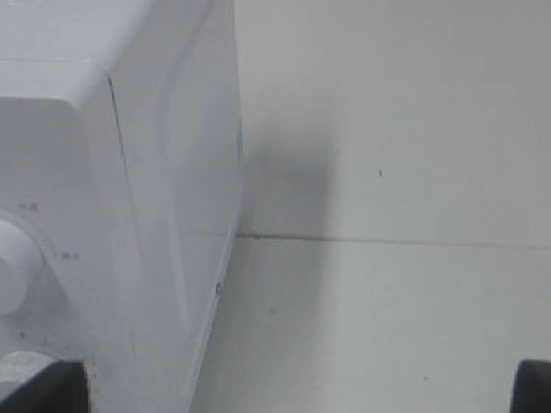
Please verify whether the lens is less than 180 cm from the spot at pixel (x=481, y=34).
yes
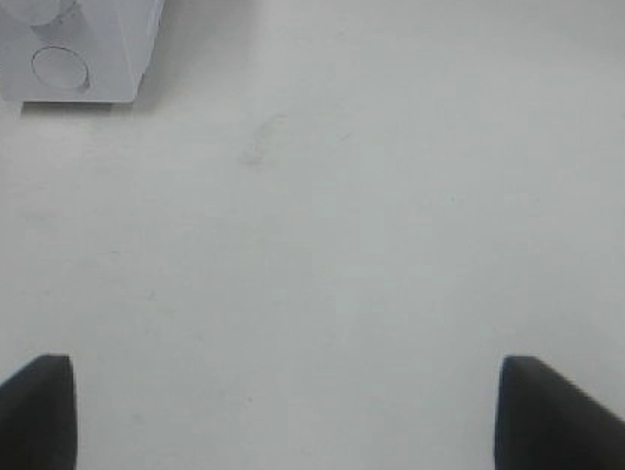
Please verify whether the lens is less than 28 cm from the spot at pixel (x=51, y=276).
no
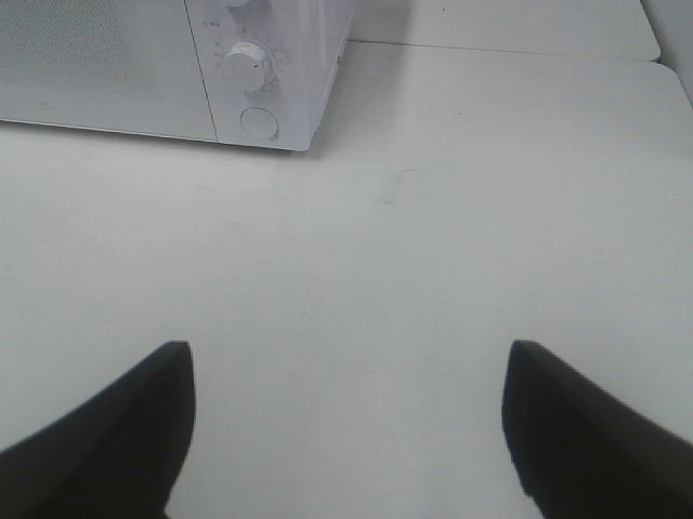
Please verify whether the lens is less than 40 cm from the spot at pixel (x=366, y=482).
yes
